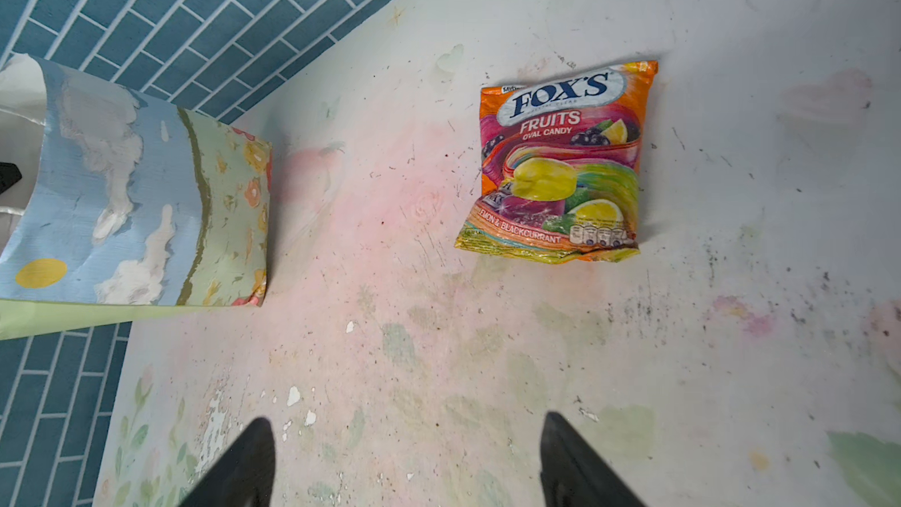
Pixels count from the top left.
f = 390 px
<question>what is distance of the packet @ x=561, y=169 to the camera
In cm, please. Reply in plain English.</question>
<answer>Along the camera's viewing axis, the packet @ x=561, y=169 is 26.9 cm out.</answer>
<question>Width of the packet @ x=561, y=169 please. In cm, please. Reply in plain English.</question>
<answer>Side to side, the width of the packet @ x=561, y=169 is about 11.3 cm.</answer>
